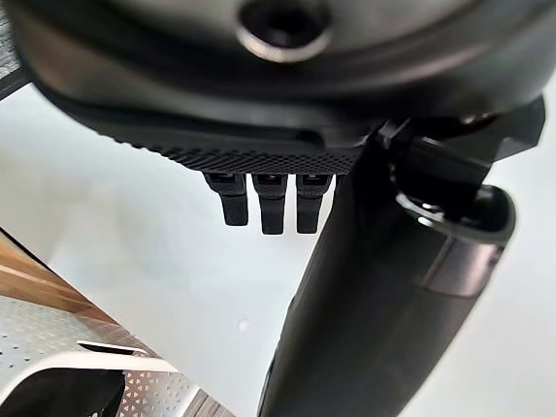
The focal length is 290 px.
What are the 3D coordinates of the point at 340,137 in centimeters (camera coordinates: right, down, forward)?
(1.3, -1.5, 6.1)

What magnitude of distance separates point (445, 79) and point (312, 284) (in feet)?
0.146

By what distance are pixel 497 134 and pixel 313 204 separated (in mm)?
115

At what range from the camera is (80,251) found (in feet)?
1.071

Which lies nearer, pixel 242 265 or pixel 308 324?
pixel 308 324

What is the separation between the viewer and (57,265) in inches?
12.65

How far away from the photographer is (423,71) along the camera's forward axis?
0.047m

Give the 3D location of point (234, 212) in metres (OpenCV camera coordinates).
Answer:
(-0.026, 0.003, 0.175)

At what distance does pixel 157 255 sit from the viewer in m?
0.308

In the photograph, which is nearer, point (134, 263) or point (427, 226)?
point (427, 226)

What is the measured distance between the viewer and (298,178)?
140 millimetres

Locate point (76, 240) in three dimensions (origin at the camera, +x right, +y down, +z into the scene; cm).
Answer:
(-22.2, 3.6, 33.6)

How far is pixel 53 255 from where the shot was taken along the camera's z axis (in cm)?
32.9

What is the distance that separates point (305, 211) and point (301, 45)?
13.0cm

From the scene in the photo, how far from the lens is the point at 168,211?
0.334 meters

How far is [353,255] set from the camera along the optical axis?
0.053 m

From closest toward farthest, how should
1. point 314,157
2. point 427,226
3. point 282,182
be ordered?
point 427,226
point 314,157
point 282,182

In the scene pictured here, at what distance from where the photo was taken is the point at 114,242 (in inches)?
12.82

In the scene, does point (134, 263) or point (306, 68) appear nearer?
point (306, 68)

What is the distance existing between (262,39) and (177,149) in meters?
0.033

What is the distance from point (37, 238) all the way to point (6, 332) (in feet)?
0.422

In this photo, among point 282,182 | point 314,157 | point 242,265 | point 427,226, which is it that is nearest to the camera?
point 427,226
